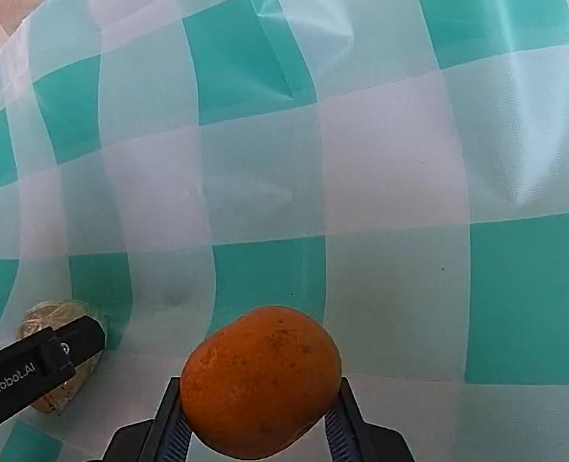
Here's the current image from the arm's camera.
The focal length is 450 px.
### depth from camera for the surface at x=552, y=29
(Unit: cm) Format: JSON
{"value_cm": 12.2}

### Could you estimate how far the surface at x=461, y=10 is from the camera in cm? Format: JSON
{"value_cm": 13.7}

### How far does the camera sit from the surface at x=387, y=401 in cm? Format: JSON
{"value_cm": 13.6}

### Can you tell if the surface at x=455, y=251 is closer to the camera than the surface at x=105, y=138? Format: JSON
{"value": true}

